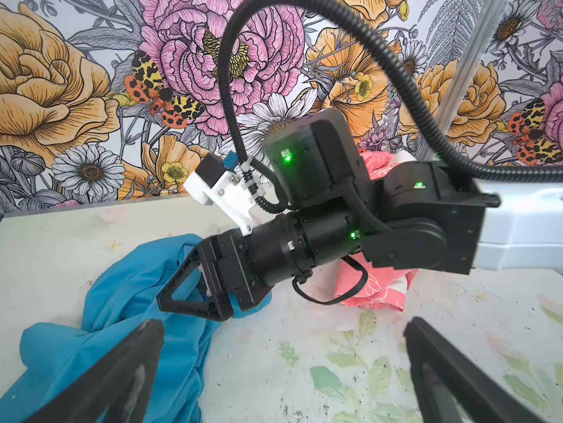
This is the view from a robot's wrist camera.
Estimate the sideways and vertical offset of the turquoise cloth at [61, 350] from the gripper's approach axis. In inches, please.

9.3 inches left, 6.9 inches down.

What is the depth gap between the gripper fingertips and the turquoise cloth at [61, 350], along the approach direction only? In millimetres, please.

110 millimetres.

